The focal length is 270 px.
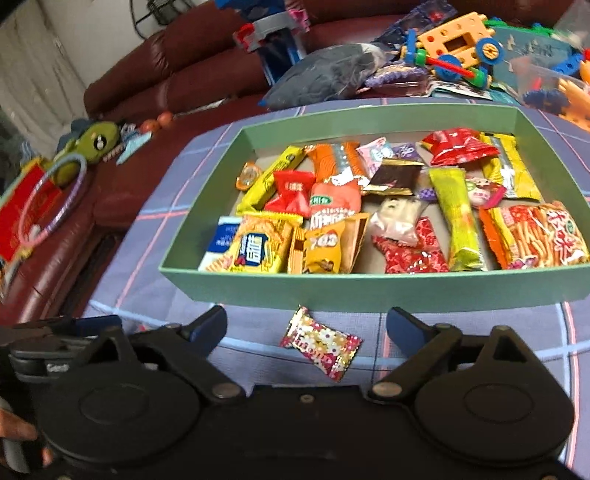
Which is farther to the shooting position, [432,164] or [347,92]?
[347,92]

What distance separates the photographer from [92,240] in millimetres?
815

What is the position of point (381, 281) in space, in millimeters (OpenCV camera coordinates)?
(47, 23, 165)

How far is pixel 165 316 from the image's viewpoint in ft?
0.865

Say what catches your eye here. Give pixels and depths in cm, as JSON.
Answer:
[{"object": "dark red sofa", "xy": [184, 63], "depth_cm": 98.5}, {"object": "green box", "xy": [369, 290], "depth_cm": 17.6}, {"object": "green plush", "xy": [92, 144], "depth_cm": 92.4}, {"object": "grey bag", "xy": [325, 78], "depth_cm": 45.6}]

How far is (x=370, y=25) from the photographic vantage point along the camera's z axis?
64.5 cm

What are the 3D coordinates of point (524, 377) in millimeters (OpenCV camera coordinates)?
(56, 35, 48)

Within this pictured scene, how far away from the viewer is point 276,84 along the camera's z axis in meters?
0.558

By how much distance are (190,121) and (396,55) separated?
734mm

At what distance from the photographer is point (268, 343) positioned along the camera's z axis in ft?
0.715

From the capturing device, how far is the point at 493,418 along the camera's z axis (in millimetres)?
38

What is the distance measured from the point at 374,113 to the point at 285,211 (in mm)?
170

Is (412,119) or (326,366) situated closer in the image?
(326,366)

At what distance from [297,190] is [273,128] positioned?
4.93 inches

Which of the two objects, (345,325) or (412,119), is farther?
(412,119)

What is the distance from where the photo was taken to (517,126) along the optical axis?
25.0 centimetres

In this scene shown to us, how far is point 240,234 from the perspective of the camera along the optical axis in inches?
10.12

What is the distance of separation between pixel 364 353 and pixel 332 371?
0.089 feet
